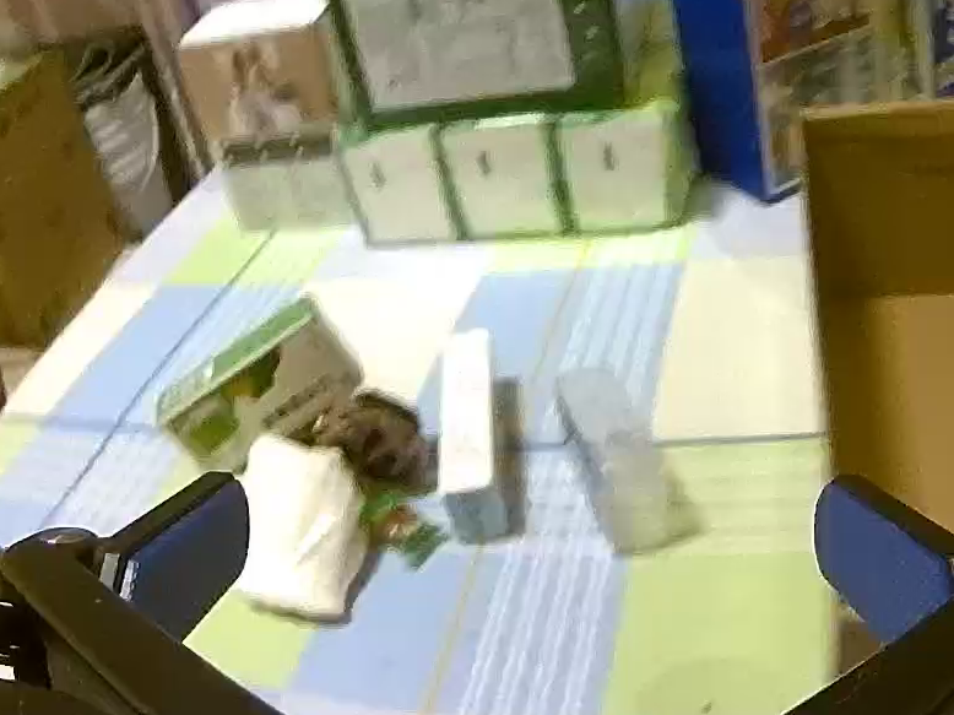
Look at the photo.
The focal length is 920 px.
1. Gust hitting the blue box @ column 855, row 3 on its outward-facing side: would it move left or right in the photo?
left
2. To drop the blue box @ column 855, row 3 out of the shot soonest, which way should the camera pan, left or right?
left
